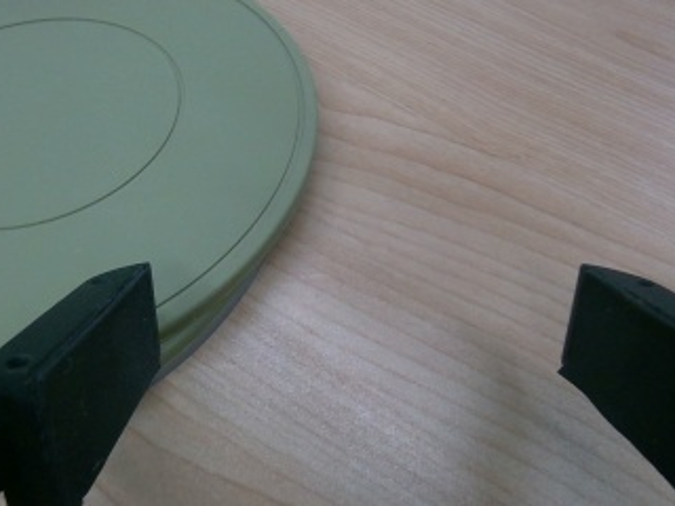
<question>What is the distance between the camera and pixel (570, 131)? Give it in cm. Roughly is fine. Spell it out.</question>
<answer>sixteen centimetres</answer>
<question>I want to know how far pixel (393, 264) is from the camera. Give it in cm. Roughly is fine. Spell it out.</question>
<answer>thirteen centimetres</answer>
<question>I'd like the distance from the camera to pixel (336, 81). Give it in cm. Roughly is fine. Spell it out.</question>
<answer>sixteen centimetres</answer>
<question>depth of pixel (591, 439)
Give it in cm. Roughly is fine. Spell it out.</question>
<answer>eleven centimetres</answer>
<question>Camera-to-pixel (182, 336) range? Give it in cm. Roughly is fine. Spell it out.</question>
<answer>nine centimetres</answer>
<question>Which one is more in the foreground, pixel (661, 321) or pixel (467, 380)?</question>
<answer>pixel (661, 321)</answer>
